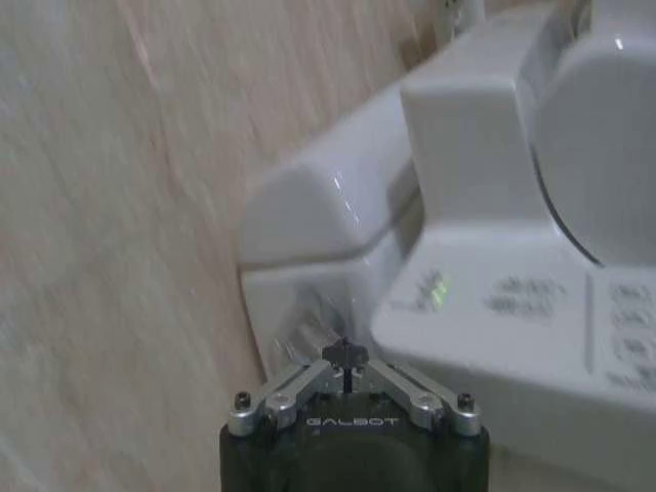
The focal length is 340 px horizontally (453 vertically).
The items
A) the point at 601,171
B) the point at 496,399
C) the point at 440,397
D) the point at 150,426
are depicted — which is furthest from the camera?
the point at 150,426

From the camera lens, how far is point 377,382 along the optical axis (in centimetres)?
14.4

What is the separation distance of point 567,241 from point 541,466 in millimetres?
103

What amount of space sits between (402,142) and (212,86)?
0.610 feet

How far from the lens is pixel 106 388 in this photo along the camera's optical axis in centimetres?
22.5

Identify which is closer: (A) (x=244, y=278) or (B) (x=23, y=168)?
(B) (x=23, y=168)

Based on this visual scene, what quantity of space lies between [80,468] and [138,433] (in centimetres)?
3.4

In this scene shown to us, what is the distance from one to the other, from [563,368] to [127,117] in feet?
1.009

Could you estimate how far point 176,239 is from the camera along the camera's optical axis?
0.275 meters

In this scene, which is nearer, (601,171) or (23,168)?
(601,171)

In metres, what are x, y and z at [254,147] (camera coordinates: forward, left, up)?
(0.348, 0.079, 0.082)

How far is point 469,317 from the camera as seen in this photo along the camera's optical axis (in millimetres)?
176

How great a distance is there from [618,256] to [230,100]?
12.80 inches

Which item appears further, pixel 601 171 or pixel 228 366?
pixel 228 366

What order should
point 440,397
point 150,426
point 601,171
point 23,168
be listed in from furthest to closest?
point 150,426, point 23,168, point 601,171, point 440,397

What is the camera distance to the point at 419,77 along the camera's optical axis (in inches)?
8.94

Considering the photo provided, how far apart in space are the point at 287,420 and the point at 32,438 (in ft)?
0.596

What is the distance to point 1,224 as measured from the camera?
19.9 centimetres

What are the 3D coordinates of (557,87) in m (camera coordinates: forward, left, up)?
(0.178, -0.124, 0.067)

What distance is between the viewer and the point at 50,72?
0.226 m

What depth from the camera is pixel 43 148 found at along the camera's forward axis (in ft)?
0.715

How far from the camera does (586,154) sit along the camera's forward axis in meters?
0.180

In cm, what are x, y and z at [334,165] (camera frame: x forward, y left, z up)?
(25.8, -0.4, 5.0)
